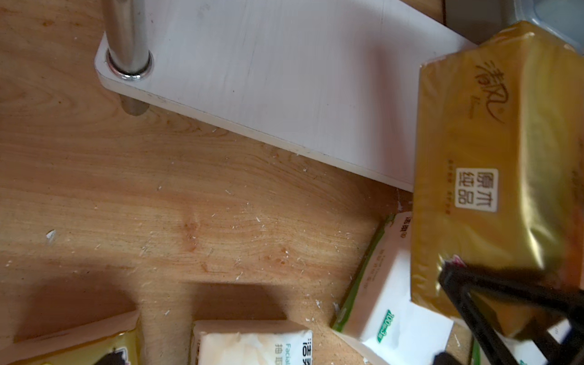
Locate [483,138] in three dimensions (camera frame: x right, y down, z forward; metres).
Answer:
(0.121, -0.026, 0.204)

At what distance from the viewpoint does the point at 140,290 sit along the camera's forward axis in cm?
23.9

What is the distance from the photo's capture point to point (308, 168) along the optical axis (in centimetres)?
33.1

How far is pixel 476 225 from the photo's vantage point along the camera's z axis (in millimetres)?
202

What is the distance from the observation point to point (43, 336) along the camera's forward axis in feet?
0.658

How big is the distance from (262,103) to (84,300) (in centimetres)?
19.9

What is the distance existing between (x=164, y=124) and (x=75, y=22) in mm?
112

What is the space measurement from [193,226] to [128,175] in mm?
68

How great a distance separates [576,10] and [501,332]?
36.0 centimetres

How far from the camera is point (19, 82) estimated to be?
0.768 feet

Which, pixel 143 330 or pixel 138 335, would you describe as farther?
pixel 143 330

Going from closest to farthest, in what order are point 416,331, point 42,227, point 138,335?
1. point 138,335
2. point 42,227
3. point 416,331

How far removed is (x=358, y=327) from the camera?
0.266 m

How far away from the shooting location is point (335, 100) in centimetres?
28.5

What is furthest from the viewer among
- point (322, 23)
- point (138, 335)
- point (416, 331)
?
point (322, 23)

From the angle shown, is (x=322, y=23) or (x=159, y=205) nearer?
(x=159, y=205)

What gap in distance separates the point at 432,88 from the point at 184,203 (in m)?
0.217

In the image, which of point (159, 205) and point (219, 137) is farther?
point (219, 137)

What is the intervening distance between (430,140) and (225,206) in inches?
6.98

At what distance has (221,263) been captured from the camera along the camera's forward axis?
27.1cm

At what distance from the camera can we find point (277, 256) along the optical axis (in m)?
0.295

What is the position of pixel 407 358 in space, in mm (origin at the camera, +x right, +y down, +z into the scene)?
(99, 143, 266)

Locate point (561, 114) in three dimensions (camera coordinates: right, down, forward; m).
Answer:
(0.163, -0.038, 0.199)
